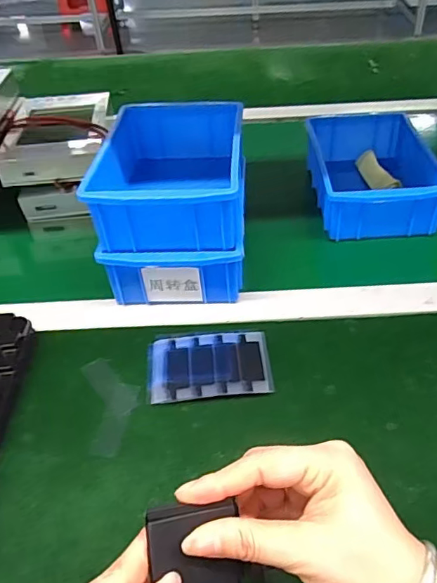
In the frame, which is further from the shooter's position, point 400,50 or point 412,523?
point 400,50

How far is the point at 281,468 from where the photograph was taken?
24.0 cm

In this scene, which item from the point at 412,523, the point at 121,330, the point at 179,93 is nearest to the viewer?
the point at 412,523

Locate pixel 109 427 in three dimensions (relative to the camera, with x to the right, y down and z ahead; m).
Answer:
(-0.086, 0.108, 0.408)

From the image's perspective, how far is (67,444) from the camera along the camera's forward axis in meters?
0.400

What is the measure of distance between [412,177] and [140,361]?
42.5cm

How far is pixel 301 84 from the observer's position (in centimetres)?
98.1

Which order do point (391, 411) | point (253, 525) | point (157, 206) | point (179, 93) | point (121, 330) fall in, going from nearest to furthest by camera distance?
point (253, 525), point (391, 411), point (157, 206), point (121, 330), point (179, 93)

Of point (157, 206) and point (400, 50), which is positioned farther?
point (400, 50)

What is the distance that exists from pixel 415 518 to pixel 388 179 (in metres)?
0.423

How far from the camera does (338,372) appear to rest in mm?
431

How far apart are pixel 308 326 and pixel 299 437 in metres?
0.118

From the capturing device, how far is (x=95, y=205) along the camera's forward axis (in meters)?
0.444

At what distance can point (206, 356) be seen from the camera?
44.7 centimetres

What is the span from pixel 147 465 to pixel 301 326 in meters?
0.190

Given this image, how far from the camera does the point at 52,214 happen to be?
654 mm

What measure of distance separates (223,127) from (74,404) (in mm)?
342

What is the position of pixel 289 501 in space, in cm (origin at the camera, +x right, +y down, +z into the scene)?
(3.8, 11.3, 27.0)

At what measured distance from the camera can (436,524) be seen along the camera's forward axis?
0.333 metres

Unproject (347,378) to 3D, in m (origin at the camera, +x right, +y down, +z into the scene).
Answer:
(0.109, 0.074, 0.426)

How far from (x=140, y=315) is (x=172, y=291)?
4.0 cm

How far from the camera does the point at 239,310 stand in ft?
1.628

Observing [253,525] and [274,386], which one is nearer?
[253,525]
